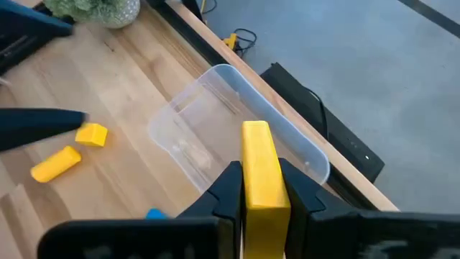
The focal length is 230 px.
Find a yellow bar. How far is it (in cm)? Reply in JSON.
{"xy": [259, 167], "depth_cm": 9.0}
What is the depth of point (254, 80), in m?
0.373
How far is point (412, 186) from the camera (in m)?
1.089
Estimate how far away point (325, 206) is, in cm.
6.4
